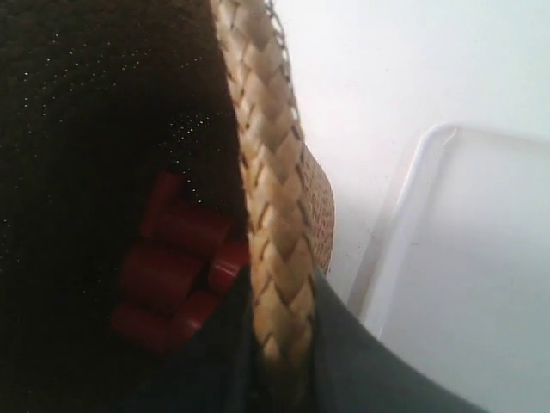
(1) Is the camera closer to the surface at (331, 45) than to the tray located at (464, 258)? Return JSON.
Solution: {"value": false}
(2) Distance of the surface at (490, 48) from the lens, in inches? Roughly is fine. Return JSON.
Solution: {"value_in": 15}
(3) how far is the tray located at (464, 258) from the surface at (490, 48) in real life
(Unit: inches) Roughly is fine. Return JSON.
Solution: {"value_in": 8}
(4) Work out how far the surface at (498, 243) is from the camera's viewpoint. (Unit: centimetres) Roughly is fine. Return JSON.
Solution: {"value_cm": 31}
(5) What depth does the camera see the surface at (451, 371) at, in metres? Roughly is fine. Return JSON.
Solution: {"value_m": 0.28}
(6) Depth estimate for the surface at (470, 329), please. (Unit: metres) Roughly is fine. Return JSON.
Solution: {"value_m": 0.29}
